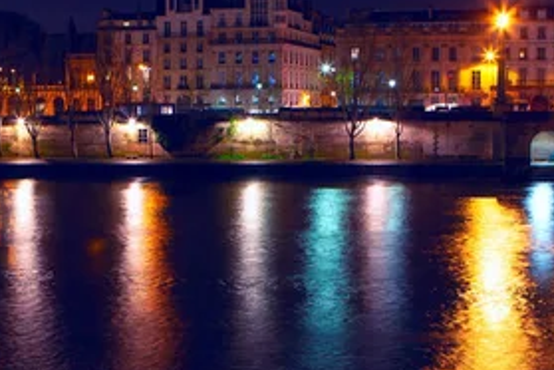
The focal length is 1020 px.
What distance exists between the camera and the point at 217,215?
5253cm

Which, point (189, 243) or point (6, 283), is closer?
point (6, 283)

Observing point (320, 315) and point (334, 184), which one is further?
point (334, 184)

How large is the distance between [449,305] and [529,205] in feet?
98.9

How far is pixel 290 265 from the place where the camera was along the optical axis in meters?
36.2

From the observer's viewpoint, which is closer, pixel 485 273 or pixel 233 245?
pixel 485 273

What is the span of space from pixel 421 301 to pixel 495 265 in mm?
7404

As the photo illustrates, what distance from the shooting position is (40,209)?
56301mm

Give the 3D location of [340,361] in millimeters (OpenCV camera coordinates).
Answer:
(1392, 3858, 22371)

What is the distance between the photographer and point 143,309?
1114 inches

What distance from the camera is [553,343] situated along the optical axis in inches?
944

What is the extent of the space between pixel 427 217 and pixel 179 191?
2150 centimetres

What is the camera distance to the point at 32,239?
43528mm

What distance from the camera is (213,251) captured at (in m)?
39.5

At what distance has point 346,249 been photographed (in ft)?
132

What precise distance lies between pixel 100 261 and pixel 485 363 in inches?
733

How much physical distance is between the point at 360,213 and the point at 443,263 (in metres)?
17.0

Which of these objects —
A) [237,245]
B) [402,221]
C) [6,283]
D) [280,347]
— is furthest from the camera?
[402,221]

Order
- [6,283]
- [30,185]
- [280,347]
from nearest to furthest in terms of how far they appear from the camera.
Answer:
[280,347] → [6,283] → [30,185]

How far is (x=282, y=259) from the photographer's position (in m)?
37.5

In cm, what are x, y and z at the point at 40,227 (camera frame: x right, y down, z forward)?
(-1116, 202, 4793)

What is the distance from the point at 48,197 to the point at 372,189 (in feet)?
69.2

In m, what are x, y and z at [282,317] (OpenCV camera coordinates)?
(0.16, 3.52, 27.14)
